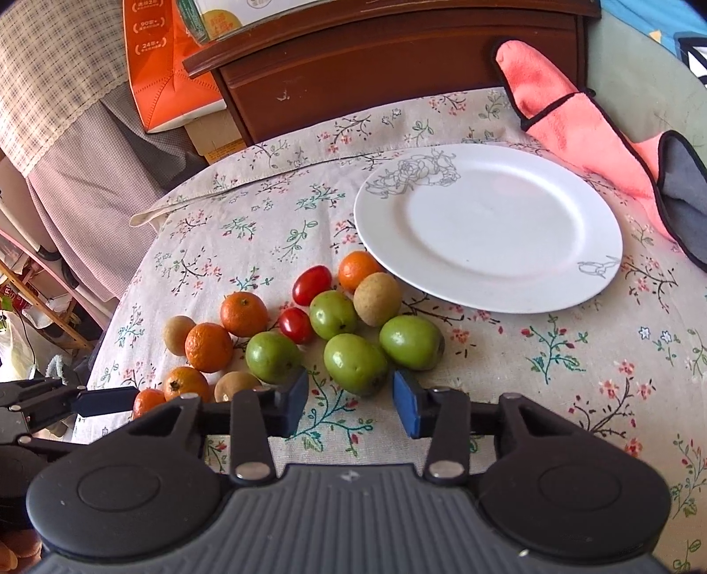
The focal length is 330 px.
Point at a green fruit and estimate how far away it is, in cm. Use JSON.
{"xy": [355, 364], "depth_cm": 15.7}
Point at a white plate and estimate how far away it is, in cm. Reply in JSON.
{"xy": [486, 229], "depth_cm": 21.5}
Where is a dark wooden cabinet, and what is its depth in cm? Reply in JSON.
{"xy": [397, 66], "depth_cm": 29.4}
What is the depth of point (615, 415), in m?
0.119
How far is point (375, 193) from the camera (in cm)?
24.7
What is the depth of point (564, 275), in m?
0.169
